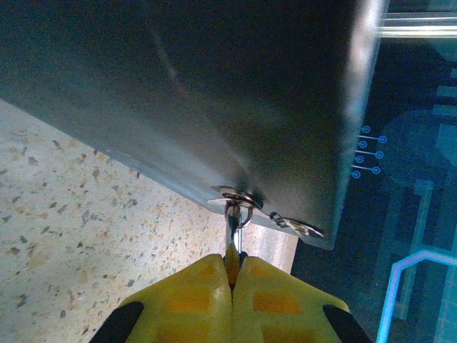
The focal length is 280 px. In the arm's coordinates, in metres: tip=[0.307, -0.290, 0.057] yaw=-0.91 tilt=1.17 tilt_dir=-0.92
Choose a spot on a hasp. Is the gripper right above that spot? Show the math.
Hasp: at (239, 199)
Spot straight below the gripper: (126, 236)
Offset right in the image ~ 0.012 m
Offset up in the image ~ 0.021 m
Image right, in the arm's axes = (cos(yaw), sin(yaw)) = (cos(-0.91), sin(-0.91)) = (0.614, -0.790)
Image up, in the arm's axes = (-sin(yaw), cos(yaw)) = (0.790, 0.614)
Move = offset right * image right + offset up * image up = 0.012 * (0.614, -0.790) + 0.021 * (0.790, 0.614) = (0.024, 0.003) m
New position = tip + move = (0.307, -0.290) + (0.024, 0.003) = (0.331, -0.287) m
Distance to move = sqrt(0.024**2 + 0.003**2) = 0.024 m
Lined up (within 0.02 m)? 0.024 >= 0.02, so no
